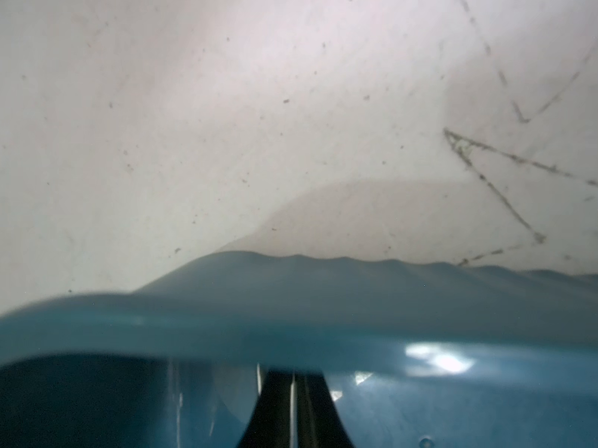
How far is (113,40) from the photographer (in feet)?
0.283

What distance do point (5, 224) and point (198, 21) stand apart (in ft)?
0.359

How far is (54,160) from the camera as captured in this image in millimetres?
95

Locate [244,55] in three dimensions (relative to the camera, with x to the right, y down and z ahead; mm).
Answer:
(-19, -53, 84)

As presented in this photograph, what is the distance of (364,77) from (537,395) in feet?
0.407

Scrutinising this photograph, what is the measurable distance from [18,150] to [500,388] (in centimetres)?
20.2

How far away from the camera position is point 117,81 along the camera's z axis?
0.088 metres

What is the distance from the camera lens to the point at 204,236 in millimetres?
96

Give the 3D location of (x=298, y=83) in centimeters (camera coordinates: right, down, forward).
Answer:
(0.0, -4.5, 8.4)

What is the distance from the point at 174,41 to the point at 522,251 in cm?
13.8

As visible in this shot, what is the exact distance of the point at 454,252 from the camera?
90 millimetres

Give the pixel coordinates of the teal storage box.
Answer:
(288, 329)

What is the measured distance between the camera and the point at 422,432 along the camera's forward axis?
0.101m

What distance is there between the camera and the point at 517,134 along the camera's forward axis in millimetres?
83

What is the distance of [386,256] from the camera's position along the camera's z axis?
92 mm
